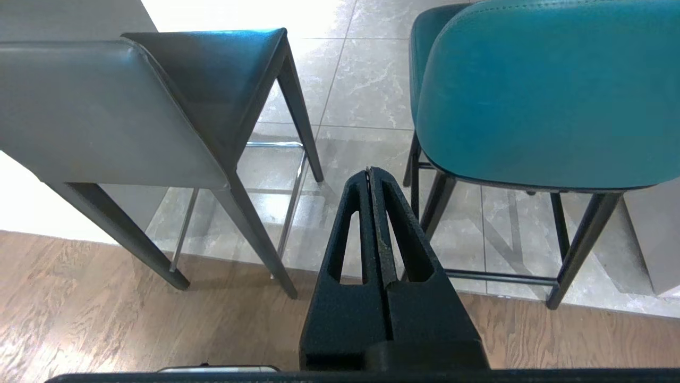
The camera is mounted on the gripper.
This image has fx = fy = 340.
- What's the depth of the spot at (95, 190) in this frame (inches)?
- 26.8 inches.
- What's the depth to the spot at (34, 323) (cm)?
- 100.9 centimetres.
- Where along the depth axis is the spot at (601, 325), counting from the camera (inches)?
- 33.0 inches.
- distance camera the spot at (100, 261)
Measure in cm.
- 109.8 centimetres.
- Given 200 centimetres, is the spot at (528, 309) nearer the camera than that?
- Yes.
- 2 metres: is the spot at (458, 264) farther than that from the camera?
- No.
